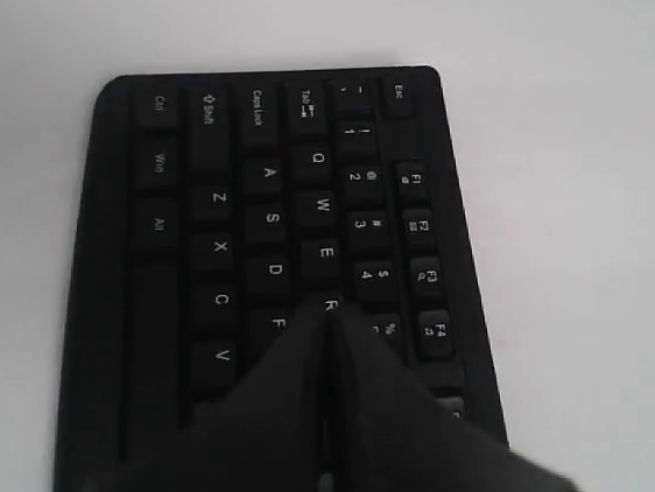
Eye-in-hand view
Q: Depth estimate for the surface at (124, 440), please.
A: 7.1 inches.
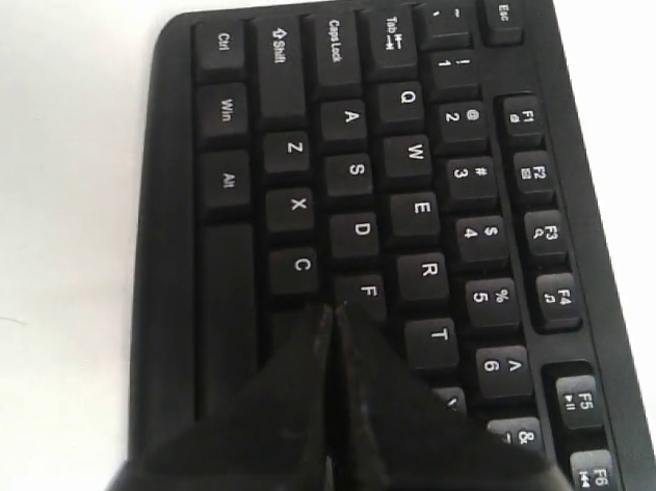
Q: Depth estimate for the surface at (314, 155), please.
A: 6.2 inches.
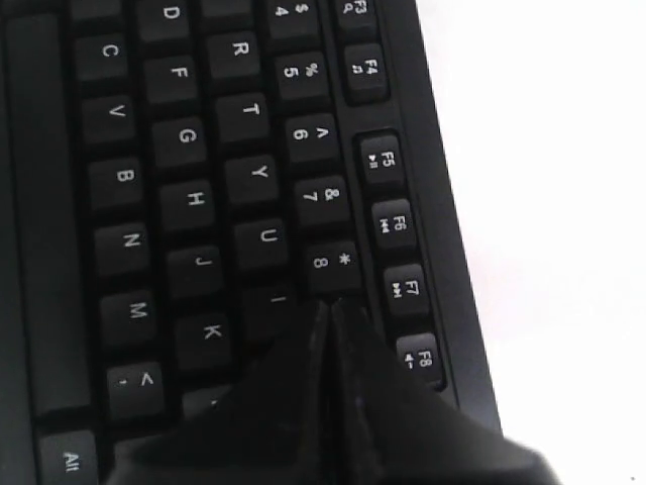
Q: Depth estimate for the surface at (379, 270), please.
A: 5.4 inches.
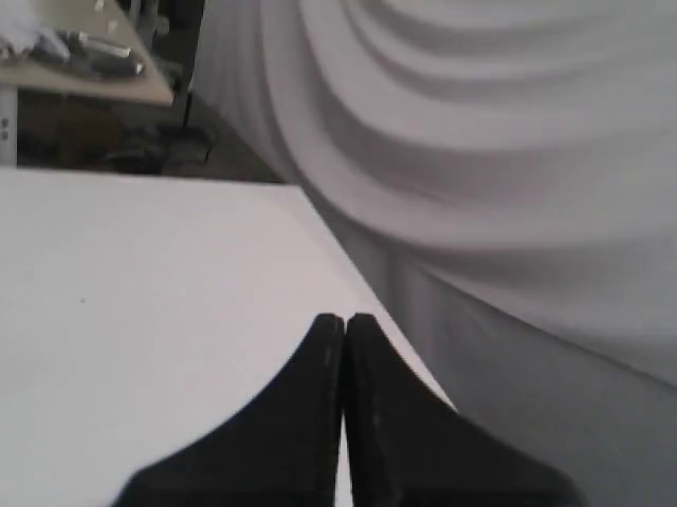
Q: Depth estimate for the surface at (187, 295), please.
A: 26.8 inches.
